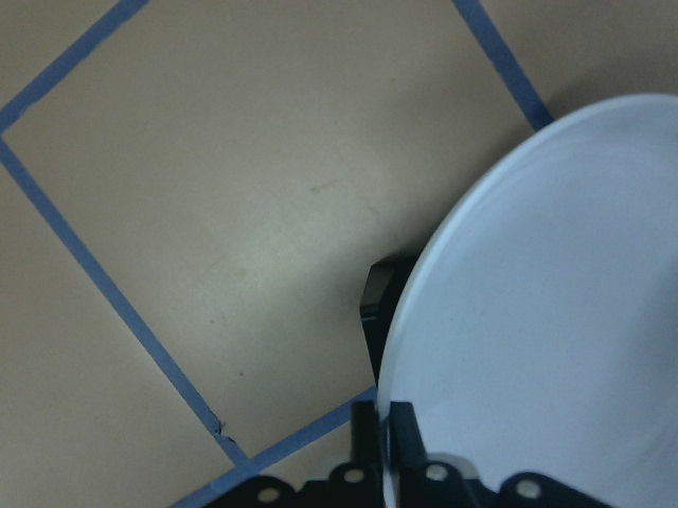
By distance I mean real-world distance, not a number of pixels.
pixel 640,42 to pixel 362,260 dist	16.2 cm
pixel 565,183 camera range	19.1 cm
pixel 362,260 distance to camera	25.5 cm
